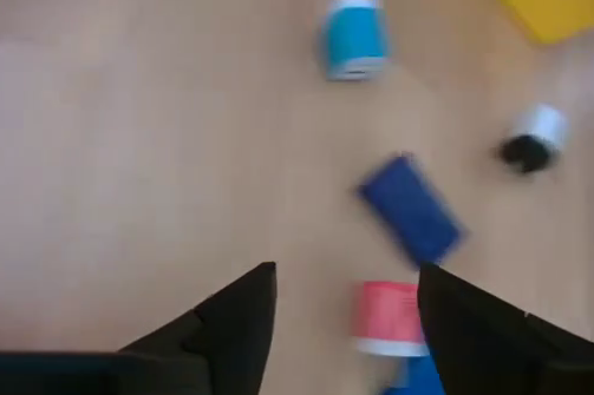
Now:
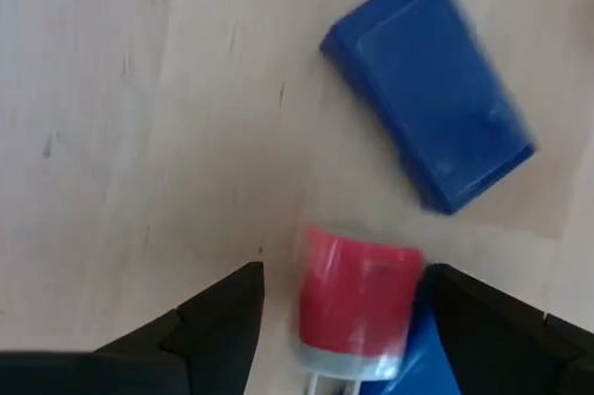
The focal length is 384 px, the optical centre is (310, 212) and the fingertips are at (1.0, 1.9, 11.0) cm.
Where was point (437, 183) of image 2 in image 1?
[421, 254]
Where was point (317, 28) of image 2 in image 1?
[344, 183]
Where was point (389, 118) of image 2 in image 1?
[393, 222]
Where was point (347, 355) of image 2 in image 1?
[388, 341]
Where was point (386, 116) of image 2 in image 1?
[391, 221]
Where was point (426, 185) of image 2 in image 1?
[416, 256]
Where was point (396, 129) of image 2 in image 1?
[396, 227]
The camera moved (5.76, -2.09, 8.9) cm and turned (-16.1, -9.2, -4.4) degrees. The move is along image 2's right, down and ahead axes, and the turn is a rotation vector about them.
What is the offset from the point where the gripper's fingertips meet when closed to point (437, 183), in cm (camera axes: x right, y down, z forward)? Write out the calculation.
In image 1: (421, 254)
Lens distortion: small
With the camera's turn undone = (421, 254) rotated by (16.1, 9.2, 4.4) degrees = (493, 156)
Disparity in x = 493 − 437 = 56 px
Pixels from centre = 493 − 310 = 183 px
Depth = (focal length × move right − pixels from centre × move ahead) ÷ disparity = (384 × 5.76 − 183 × 8.9) ÷ 56 = (2211.84 − 1628.7) ÷ 56 = 583.14 ÷ 56 = 10.4 cm
Right of the camera = (x − centre x) × depth ÷ focal length = (437 − 310) × 10.4 ÷ 384 = 3.4 cm
Down from the camera = (y − centre y) × depth ÷ focal length = (183 − 212) × 10.4 ÷ 384 = -0.8 cm
Offset = (right, down, depth) − fingertips = (3.4, -0.8, 10.4) − (1.0, 1.9, 11.0) = (2.4, -2.7, -0.6) cm
Would closing now pinch that exact spot? no
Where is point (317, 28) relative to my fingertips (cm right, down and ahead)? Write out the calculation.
In image 1: (344, 183)
Lens distortion: small
With the camera's turn undone = (344, 183) rotated by (16.1, 9.2, 4.4) degrees = (419, 72)
Disparity in x = 419 − 317 = 102 px
Pixels from centre = 419 − 310 = 109 px
Depth = (focal length × move right − pixels from centre × move ahead) ÷ disparity = (384 × 5.76 − 109 × 8.9) ÷ 102 = (2211.84 − 970.1) ÷ 102 = 1241.74 ÷ 102 = 12.2 cm
Right of the camera = (x − centre x) × depth ÷ focal length = (317 − 310) × 12.2 ÷ 384 = 0.2 cm
Down from the camera = (y − centre y) × depth ÷ focal length = (28 − 212) × 12.2 ÷ 384 = -5.8 cm
Offset = (right, down, depth) − fingertips = (0.2, -5.8, 12.2) − (1.0, 1.9, 11.0) = (-0.8, -7.7, 1.2) cm
Would closing now pinch that exact spot? no
